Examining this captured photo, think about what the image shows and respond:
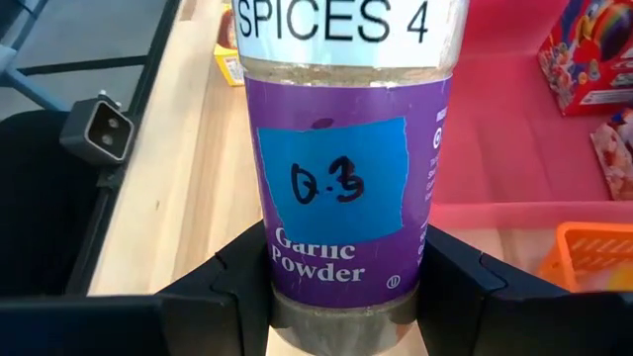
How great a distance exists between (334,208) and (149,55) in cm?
39.2

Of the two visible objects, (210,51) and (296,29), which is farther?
(210,51)

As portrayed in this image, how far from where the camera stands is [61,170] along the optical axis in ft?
1.030

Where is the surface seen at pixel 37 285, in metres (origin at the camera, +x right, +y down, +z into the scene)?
(-0.232, 0.091, 0.265)

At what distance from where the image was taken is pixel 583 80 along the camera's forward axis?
0.234 metres

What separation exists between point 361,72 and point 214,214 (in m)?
0.241

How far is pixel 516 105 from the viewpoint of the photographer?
27.5 cm

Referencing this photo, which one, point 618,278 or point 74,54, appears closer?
point 618,278

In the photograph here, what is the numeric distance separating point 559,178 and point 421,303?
22.3 cm

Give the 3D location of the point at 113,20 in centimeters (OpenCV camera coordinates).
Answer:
(-114.2, -88.1, 180.0)

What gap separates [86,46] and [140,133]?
1.878 m

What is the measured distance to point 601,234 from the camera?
6.81 inches

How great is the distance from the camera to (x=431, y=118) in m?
0.061

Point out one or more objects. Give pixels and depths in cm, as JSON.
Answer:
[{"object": "garlic powder spice jar", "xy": [341, 168], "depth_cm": 6.1}]

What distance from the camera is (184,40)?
1.233 ft

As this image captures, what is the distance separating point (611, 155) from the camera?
0.745ft

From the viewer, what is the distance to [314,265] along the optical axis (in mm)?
70

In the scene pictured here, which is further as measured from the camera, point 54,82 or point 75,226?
point 54,82
